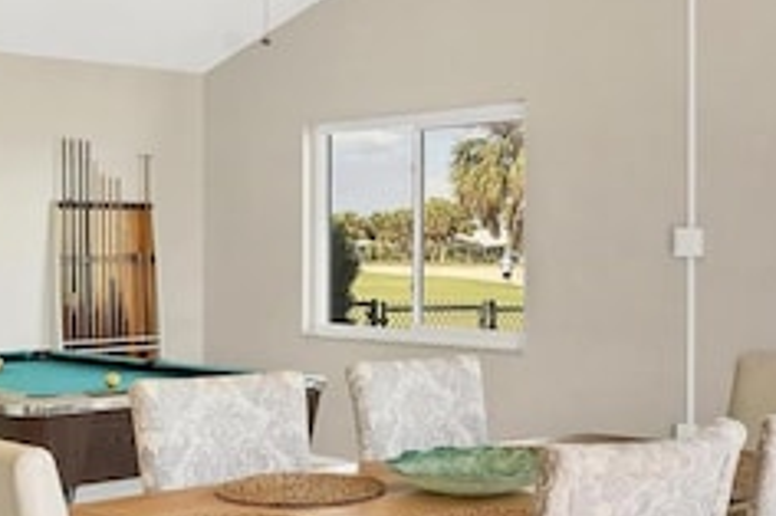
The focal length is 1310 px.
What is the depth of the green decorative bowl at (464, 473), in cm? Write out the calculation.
Endpoints: (389, 470), (540, 470)
Real size ≈ 35.1 cm
Apparent size = 540 - 389 = 151 px
Distance = focal length * real size / apparent size = 1310 * 35.1 / 151 = 304.5 cm
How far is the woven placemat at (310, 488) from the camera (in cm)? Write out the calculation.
Endpoints: (214, 489), (385, 489)
Real size ≈ 39.1 cm
Apparent size = 385 - 214 = 171 px
Distance = focal length * real size / apparent size = 1310 * 39.1 / 171 = 299.5 cm
